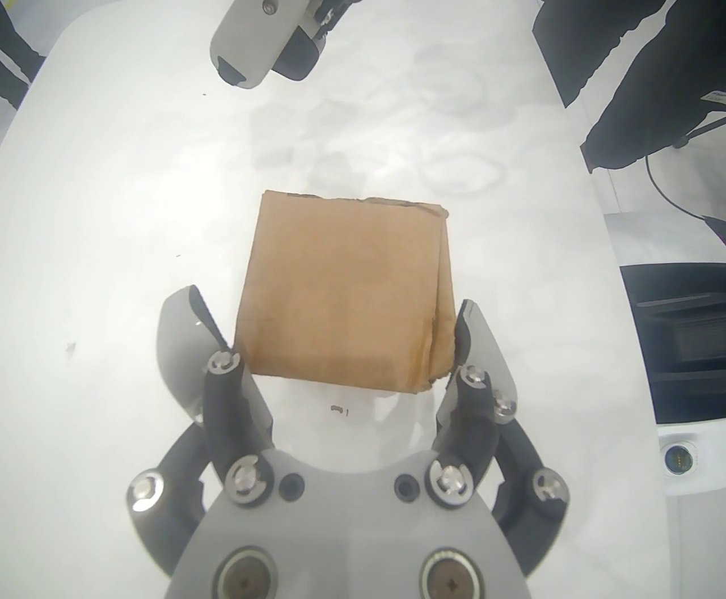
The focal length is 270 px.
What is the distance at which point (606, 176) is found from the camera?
39.34 inches

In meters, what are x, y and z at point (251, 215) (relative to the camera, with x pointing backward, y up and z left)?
(-0.216, 0.067, 0.081)

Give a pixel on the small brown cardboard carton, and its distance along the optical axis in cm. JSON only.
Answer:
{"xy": [346, 284], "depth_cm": 10.8}

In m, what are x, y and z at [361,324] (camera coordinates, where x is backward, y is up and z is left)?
(-0.104, -0.009, -0.004)

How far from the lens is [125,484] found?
17.0 centimetres

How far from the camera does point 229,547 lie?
0.049 m

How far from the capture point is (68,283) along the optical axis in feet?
0.687

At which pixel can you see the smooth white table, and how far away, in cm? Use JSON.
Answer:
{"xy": [140, 171], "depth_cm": 23.4}

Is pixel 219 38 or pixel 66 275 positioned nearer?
pixel 219 38

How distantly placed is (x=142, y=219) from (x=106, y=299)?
7.1 cm

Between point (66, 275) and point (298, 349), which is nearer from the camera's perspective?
point (298, 349)

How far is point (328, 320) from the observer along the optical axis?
10.6 centimetres

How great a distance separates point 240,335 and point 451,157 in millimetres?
216

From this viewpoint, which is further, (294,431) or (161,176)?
(161,176)

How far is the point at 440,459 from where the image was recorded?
62 mm

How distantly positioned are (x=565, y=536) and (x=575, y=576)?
0.024 metres

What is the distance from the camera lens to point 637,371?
0.566 feet

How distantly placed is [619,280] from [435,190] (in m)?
0.152

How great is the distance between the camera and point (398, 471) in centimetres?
6.0
